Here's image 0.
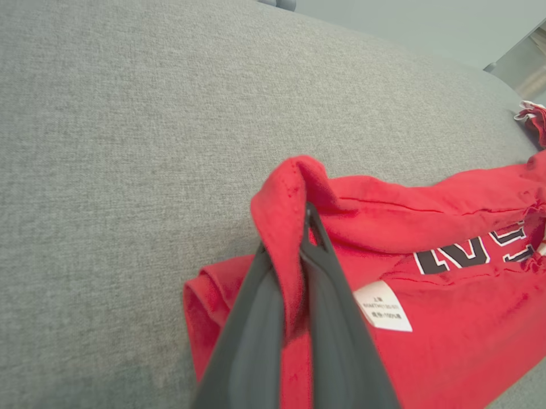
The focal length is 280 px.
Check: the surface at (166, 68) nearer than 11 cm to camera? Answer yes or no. No
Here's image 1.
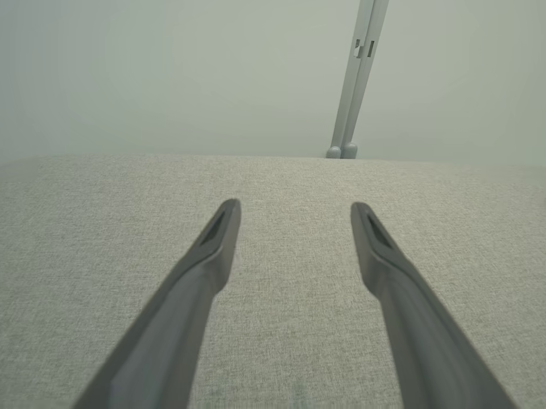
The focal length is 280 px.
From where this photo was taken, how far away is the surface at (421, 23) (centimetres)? About 57.3 cm
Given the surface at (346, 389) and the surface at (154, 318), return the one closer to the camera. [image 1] The surface at (154, 318)
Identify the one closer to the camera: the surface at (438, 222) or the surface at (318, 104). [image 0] The surface at (438, 222)
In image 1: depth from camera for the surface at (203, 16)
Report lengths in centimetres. About 51.5 cm
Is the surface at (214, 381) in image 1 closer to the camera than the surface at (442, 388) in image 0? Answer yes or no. No
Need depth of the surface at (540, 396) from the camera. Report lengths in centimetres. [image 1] About 16.8 cm
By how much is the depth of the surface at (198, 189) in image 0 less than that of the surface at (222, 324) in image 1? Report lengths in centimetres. 5.0 cm
